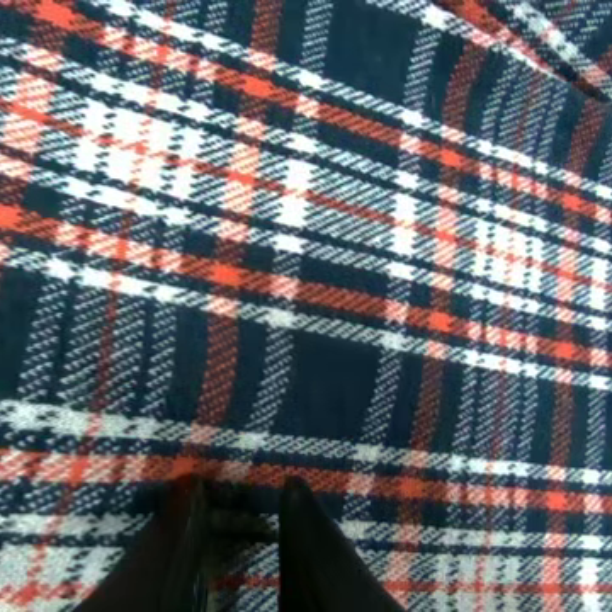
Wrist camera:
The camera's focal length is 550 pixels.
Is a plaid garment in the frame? yes
